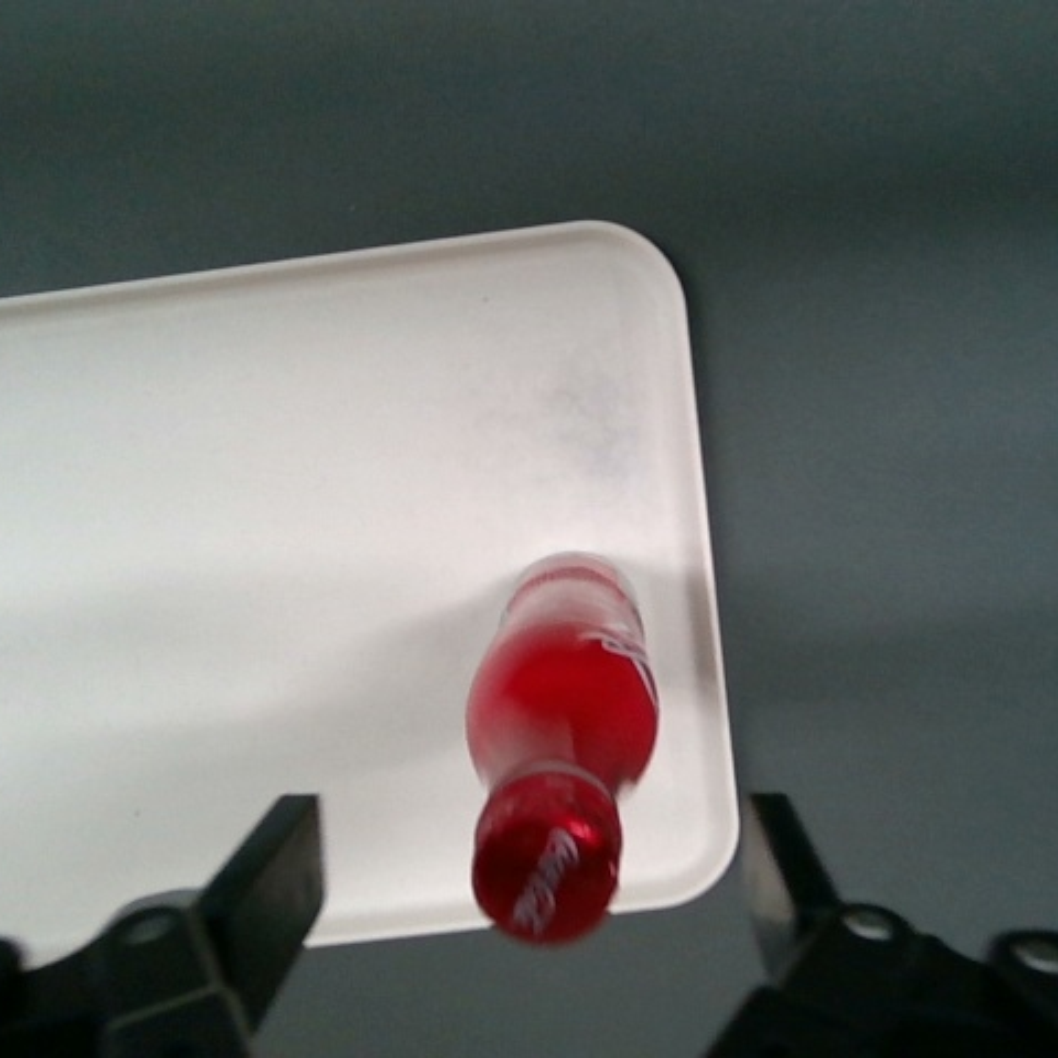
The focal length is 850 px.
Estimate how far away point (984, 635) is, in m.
0.34
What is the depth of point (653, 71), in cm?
30.4
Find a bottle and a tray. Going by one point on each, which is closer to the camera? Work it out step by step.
Bottle: pixel (563, 704), depth ≈ 20.0 cm
Tray: pixel (201, 530), depth ≈ 32.5 cm
Compare the depths: 20.0 < 32.5
Closer to the camera: bottle
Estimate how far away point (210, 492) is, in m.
0.32
